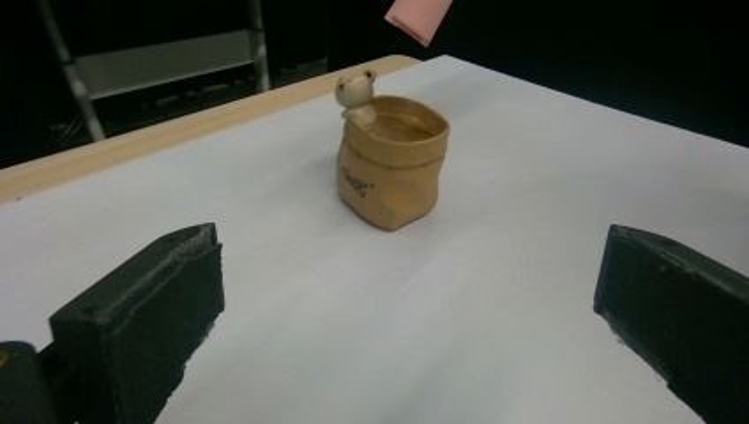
What would you say the width of the pot at column 393, row 170 is? Report lengths in centimetres. -> 7.7 cm wide.
Report the depth value at the pot at column 393, row 170. Report lengths in centimetres. -> 25.8 cm.
